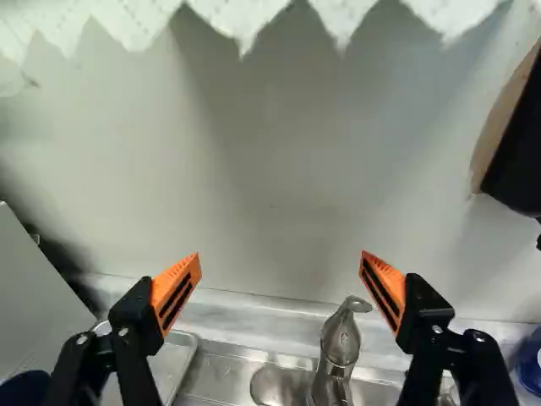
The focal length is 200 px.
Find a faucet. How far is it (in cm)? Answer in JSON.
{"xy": [341, 342], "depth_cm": 23.8}
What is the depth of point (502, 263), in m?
0.28
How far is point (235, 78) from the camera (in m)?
0.21
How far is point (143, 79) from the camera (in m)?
0.23
